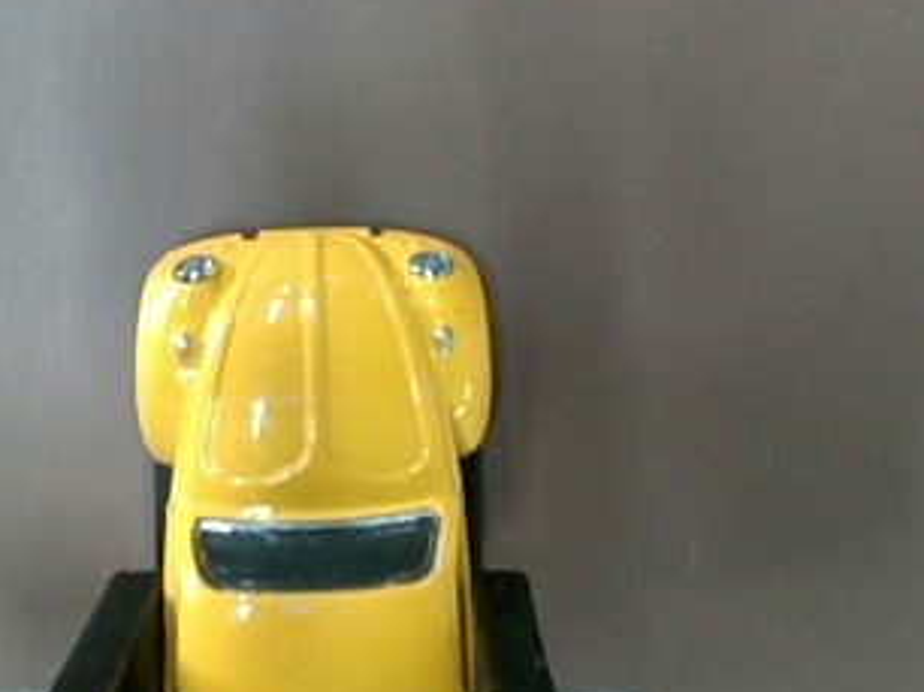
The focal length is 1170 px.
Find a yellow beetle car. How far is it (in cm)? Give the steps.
Location: (315, 367)
Endpoints: (161, 565), (469, 565)
Size in the image = 469 − 161 = 308 px
Physical size ≈ 3.7 cm
Depth = focal length × physical size ÷ size in the image = 1170 × 3.7 ÷ 308 = 14.1 cm
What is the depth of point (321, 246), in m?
0.147
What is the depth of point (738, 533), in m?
0.173
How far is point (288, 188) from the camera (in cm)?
17.0
